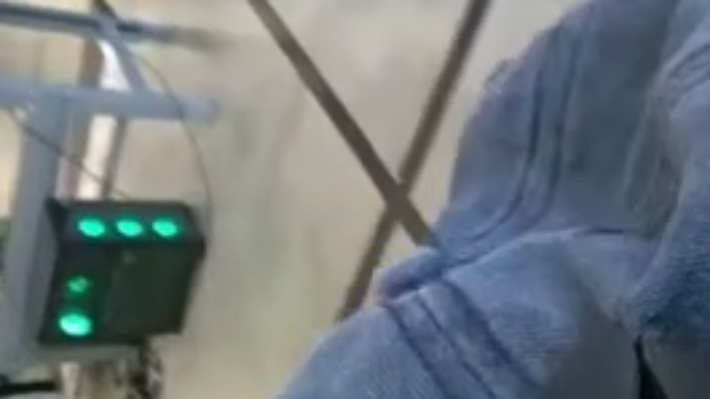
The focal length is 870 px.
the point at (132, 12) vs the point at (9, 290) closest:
the point at (9, 290)
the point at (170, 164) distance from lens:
3.38 m
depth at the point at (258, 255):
2.85 m
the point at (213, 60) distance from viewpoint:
3.16 m
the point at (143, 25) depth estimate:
3.69 m
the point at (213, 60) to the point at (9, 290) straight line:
1.06 m
